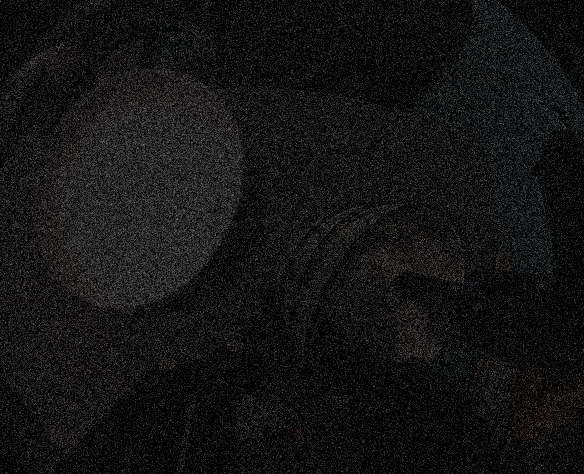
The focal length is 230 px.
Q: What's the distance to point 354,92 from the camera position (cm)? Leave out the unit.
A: 31.4
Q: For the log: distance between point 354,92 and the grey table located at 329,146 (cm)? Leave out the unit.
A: 22.6
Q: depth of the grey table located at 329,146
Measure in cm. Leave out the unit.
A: 19.3
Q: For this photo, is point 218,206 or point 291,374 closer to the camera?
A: point 218,206
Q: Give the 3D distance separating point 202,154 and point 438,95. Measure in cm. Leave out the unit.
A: 56.9
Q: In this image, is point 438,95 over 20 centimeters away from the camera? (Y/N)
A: Y
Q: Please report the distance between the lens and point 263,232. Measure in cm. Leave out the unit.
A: 18.1
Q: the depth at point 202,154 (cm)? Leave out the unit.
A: 14.5
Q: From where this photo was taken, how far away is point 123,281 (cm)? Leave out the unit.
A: 13.1
